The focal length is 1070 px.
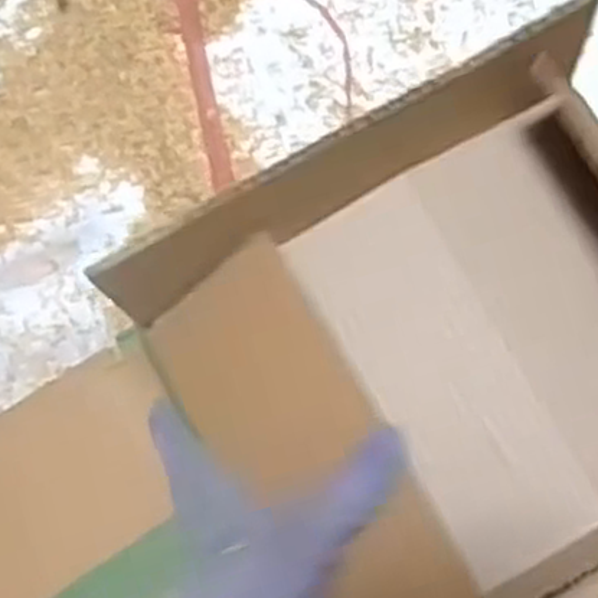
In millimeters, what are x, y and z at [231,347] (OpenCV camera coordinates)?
(-31, 22, 494)

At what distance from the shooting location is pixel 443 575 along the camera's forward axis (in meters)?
0.468

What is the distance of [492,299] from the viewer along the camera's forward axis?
0.494 metres

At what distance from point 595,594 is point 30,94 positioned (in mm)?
470

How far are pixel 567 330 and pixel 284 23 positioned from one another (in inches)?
12.80

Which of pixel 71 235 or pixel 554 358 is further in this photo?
pixel 71 235

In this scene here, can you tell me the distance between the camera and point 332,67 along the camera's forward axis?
70.1 centimetres

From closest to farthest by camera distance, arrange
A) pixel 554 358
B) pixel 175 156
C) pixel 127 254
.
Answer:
pixel 127 254, pixel 554 358, pixel 175 156

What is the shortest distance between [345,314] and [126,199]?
0.818 feet

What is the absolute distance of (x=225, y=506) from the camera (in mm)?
448

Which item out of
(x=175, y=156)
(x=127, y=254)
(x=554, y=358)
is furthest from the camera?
(x=175, y=156)

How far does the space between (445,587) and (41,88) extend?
43.4cm

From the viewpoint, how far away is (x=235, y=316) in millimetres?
493

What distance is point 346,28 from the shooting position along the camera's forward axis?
0.706m

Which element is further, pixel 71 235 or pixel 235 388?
pixel 71 235

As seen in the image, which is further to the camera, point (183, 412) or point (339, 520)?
point (183, 412)

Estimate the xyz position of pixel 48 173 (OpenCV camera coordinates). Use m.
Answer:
(-0.163, -0.082, 0.707)

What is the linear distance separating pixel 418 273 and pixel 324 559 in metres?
0.139

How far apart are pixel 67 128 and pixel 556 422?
1.270 feet

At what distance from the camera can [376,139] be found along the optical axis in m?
0.437

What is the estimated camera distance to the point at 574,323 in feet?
1.617

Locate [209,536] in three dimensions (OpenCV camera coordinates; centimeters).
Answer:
(-3.6, 9.6, 44.0)

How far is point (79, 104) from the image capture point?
2.329ft
